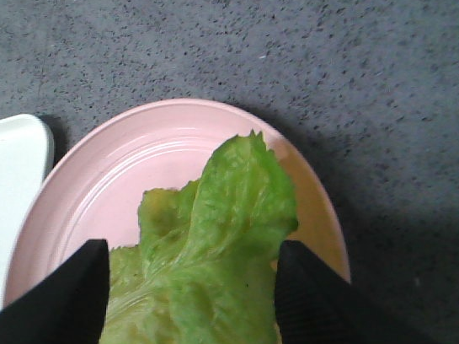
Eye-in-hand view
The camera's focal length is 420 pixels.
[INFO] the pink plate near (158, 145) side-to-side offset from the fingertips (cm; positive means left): +2.1
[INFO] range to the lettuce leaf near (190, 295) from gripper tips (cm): 6.5
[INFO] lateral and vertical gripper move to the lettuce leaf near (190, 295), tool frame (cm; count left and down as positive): (+0.2, +4.5)
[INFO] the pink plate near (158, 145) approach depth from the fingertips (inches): 5.4
